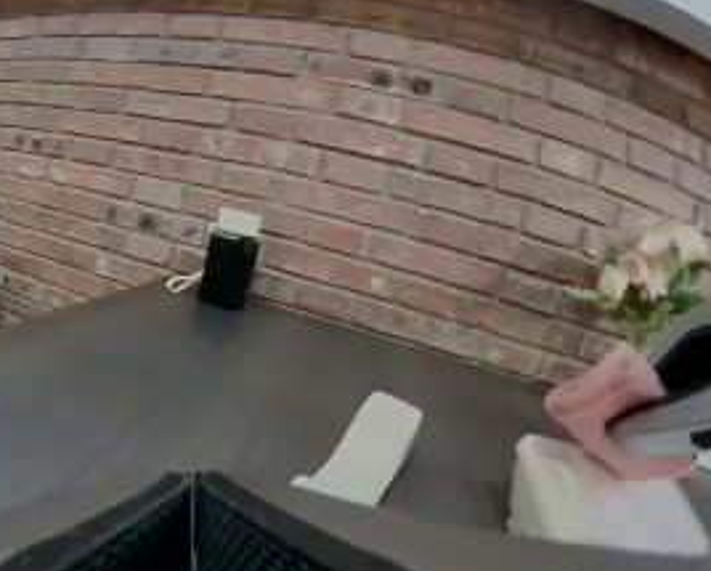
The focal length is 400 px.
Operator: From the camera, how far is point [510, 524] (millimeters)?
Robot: 297mm
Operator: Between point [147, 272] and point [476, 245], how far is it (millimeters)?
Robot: 628mm
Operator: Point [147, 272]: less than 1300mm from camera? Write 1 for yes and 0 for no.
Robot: 1
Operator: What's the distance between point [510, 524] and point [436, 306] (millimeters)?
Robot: 482mm
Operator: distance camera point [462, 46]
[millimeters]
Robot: 693mm
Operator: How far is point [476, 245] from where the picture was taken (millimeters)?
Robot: 745mm
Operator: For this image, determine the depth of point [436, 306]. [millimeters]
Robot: 758mm
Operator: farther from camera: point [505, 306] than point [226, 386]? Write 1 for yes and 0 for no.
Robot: 1
